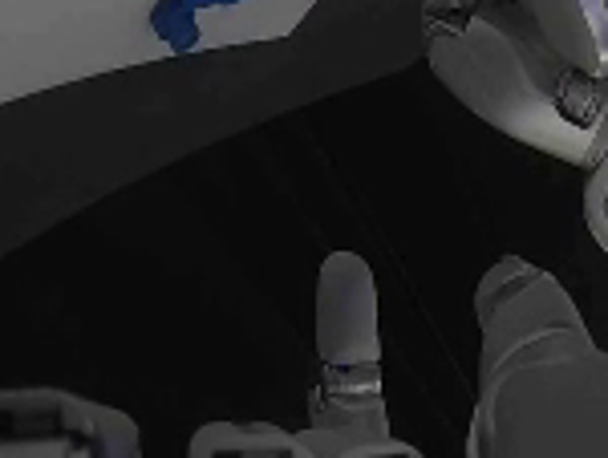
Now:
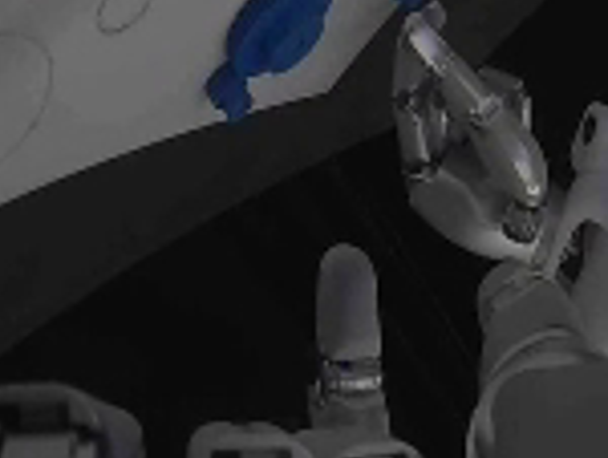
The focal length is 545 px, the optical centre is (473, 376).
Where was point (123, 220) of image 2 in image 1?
[67, 159]
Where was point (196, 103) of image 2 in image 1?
[140, 33]
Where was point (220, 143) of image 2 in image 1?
[169, 81]
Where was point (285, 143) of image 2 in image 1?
[242, 89]
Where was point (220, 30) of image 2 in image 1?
out of view
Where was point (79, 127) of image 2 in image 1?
[12, 50]
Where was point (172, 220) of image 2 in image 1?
[120, 163]
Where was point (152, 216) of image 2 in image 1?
[98, 157]
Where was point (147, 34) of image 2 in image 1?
out of view
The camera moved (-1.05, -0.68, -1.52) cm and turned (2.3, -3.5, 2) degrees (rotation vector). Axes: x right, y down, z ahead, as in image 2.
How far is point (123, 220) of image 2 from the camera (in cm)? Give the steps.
Same point in image 1: (67, 159)
Lens distortion: too large to triangulate
Estimated depth ≈ 30.1 cm
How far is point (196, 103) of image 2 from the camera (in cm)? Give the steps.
Same point in image 1: (140, 33)
Lens distortion: too large to triangulate
Estimated depth ≈ 25.7 cm
